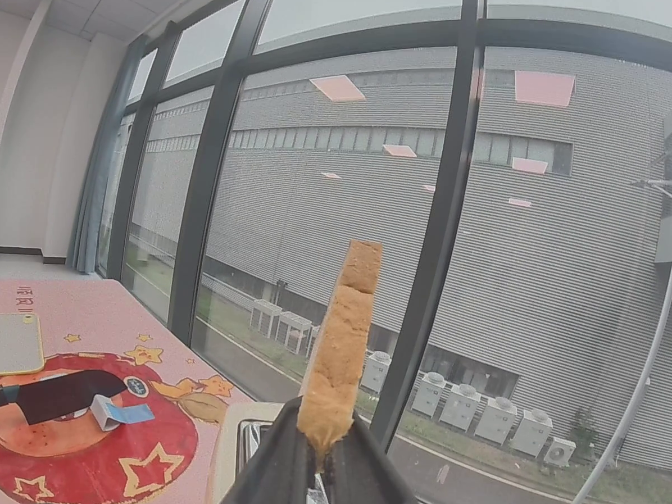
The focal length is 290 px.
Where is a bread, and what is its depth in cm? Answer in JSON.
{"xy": [331, 380], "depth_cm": 7.4}
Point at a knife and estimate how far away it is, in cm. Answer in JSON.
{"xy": [77, 395], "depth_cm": 31.1}
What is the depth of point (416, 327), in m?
0.977
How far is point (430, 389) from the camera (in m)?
0.978
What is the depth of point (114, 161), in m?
2.945
